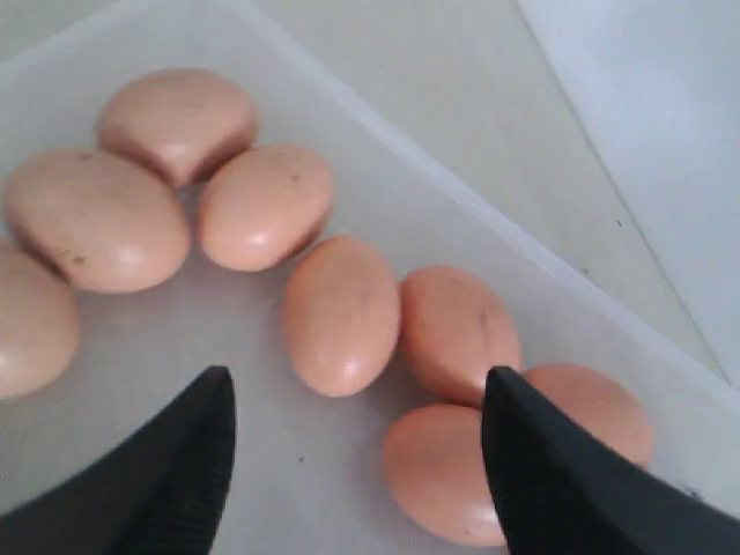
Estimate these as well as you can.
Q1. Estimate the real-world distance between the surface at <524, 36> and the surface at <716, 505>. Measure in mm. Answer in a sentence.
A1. The direct distance between the surface at <524, 36> and the surface at <716, 505> works out to 279 millimetres.

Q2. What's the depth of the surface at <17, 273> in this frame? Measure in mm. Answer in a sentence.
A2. The camera is separated from the surface at <17, 273> by 158 millimetres.

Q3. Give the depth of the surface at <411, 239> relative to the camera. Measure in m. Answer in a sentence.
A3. Along the camera's viewing axis, the surface at <411, 239> is 0.267 metres out.

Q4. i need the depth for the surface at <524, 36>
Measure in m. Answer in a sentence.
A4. The distance from the camera to the surface at <524, 36> is 0.364 metres.

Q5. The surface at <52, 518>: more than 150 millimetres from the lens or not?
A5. no

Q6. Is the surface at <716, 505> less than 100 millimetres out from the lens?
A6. no

